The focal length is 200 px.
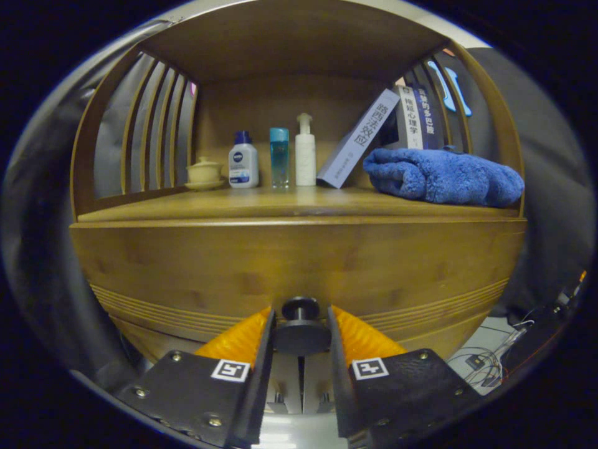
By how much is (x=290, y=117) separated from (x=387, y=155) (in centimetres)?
32.9

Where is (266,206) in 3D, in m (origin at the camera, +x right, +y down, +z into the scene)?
(-0.022, -0.014, 0.136)

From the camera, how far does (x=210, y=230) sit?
0.407 ft

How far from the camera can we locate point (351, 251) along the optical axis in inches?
5.14

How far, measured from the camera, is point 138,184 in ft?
0.86

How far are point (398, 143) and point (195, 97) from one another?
1.711 feet

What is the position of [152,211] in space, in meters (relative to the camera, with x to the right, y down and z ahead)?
(-0.118, -0.013, 0.134)

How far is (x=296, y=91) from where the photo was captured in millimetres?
423

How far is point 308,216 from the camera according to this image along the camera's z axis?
0.13 meters

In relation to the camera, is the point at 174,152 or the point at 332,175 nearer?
the point at 332,175

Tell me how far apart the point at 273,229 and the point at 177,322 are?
0.13 meters

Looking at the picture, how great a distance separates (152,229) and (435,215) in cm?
21.5

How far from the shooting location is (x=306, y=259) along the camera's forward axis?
0.13 m

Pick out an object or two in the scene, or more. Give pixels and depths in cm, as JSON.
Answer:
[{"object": "countertop", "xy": [286, 209], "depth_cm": 13.4}, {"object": "small lidded cup", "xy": [204, 173], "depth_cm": 37.6}, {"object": "folded blue towel", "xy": [443, 176], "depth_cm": 14.0}]

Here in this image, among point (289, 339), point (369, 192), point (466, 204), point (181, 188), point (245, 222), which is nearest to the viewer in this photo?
point (289, 339)

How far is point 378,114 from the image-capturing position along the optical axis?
28.5 centimetres

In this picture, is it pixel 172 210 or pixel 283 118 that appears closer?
pixel 172 210

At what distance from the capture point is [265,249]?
12.7cm
